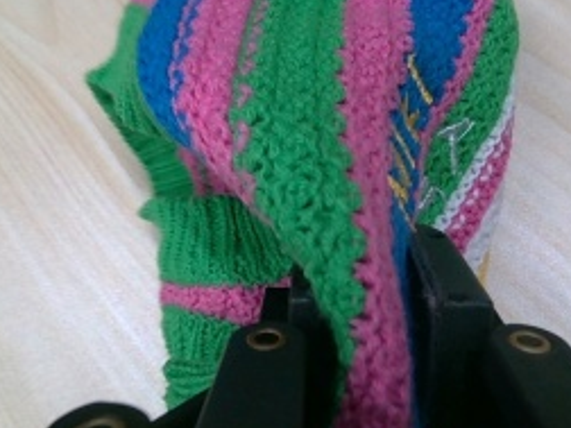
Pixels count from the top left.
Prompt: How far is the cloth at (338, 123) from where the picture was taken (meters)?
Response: It's roughly 0.086 m from the lens.

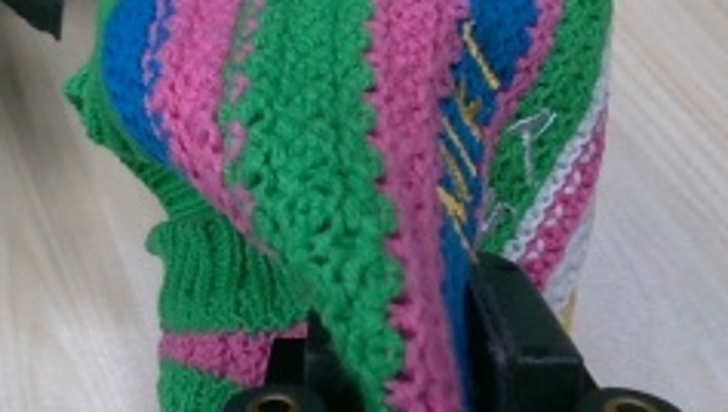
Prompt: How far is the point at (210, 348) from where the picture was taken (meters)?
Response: It's roughly 0.128 m from the lens.

